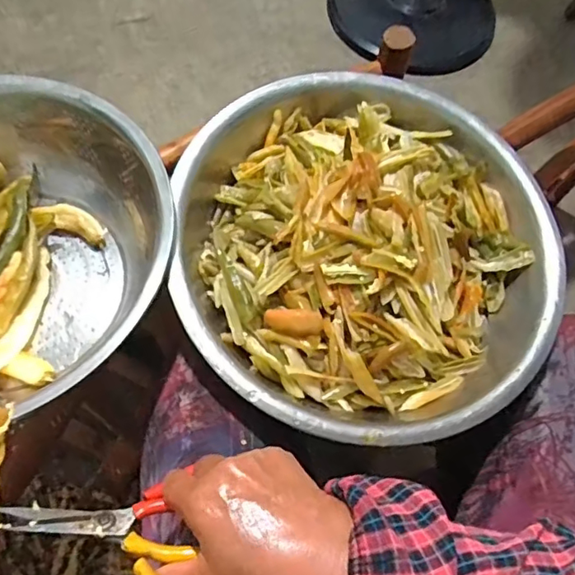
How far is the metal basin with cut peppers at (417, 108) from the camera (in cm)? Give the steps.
Opposite edges: (168, 273), (567, 273)
True span ≈ 37.2 cm
Span in the image = 567 - 168 = 399 px
Focal length ≈ 550 px
Distance = focal length × true span / span in the image = 550 × 37.2 / 399 = 51.3 cm
